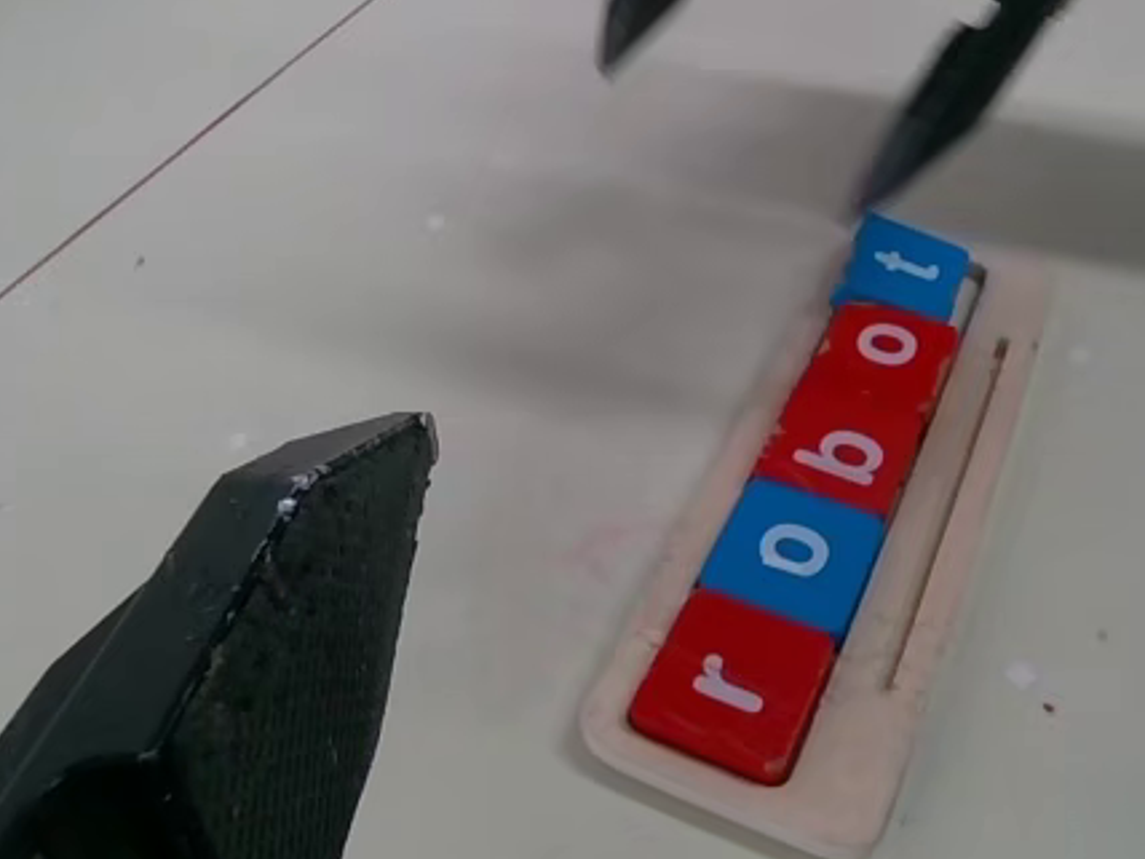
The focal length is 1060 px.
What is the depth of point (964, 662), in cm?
20.7
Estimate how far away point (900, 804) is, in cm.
18.6
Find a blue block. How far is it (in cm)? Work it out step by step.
Position in the image: (793, 555)
Opposite edges: (725, 526), (867, 583)
Size in pixels = √((867 − 725)² + (583 − 526)²) = 153 px
Actual size ≈ 3.1 cm
Depth = focal length × actual size ÷ size in pixels = 1060 × 3.1 ÷ 153 = 21.5 cm
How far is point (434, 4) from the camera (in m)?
0.390
